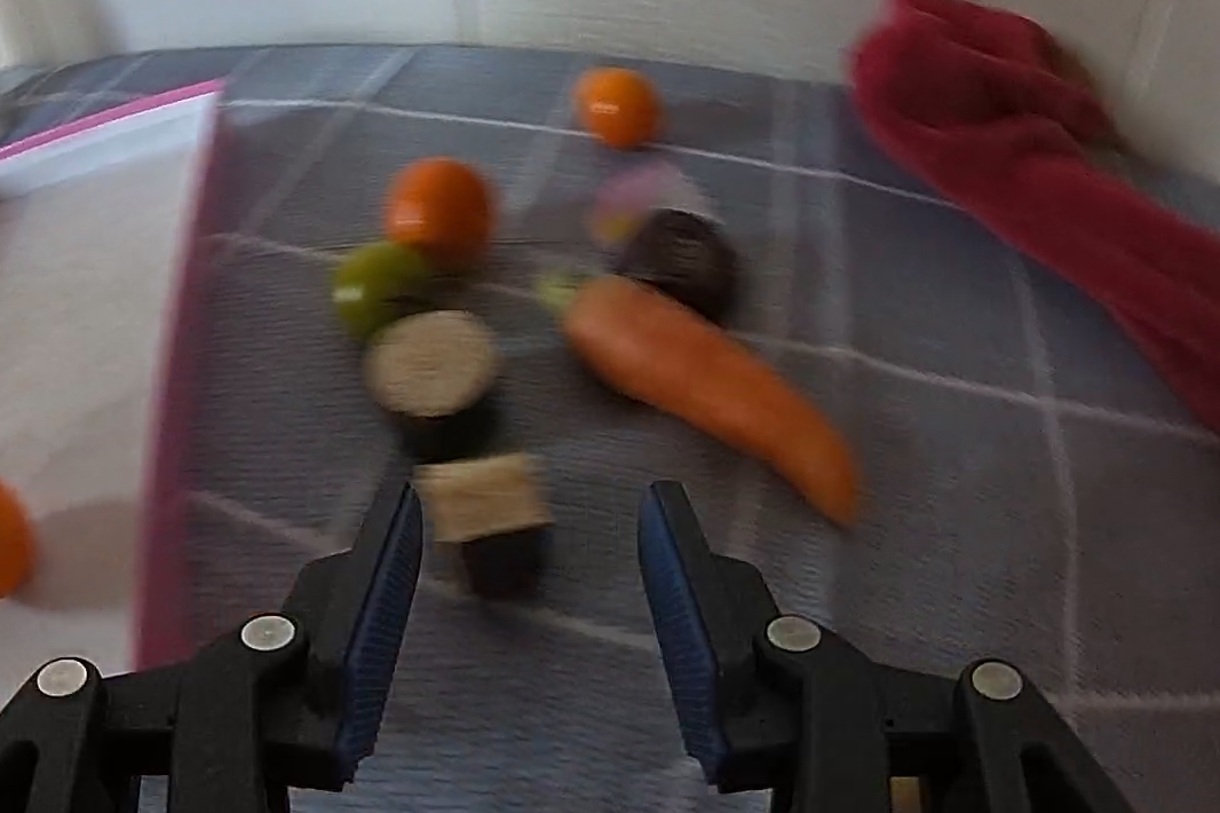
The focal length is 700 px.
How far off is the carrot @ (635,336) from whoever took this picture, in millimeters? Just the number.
192
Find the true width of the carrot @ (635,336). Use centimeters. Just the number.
2.5
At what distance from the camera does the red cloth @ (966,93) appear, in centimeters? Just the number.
22.6
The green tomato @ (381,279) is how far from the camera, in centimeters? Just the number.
20.9
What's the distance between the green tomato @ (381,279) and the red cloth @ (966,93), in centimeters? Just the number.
22.8
